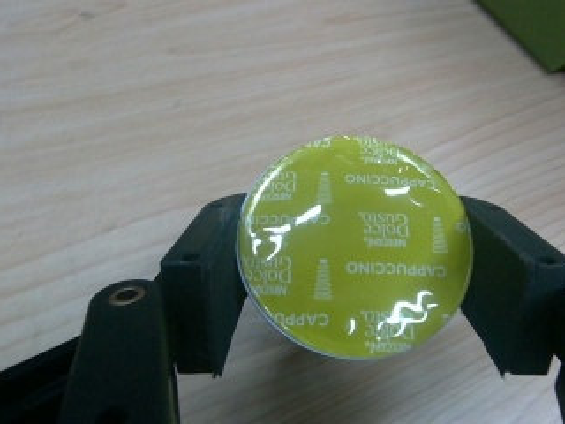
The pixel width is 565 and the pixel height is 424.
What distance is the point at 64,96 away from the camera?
196 mm

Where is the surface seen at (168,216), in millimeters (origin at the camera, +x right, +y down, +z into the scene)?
(-46, 2, 161)

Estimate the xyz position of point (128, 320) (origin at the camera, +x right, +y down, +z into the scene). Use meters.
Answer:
(-0.025, 0.018, 0.064)

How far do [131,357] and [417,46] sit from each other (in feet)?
0.709

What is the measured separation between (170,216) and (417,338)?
0.383ft

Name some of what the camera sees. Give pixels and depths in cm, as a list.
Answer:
- capsule (355, 244): 7.5 cm

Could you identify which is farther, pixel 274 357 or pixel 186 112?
pixel 186 112

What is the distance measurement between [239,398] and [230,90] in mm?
141

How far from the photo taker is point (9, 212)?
6.44 inches

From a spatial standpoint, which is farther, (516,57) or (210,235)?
(516,57)

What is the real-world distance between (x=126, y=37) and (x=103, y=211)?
4.32 inches

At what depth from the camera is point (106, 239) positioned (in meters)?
0.156

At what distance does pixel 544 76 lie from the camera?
19.8cm

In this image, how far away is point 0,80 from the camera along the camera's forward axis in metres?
0.202

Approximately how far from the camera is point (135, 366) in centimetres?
5.5

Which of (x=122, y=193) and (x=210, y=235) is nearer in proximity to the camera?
(x=210, y=235)

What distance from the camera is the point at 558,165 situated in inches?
6.68

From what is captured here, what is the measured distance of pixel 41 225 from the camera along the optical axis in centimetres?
16.0
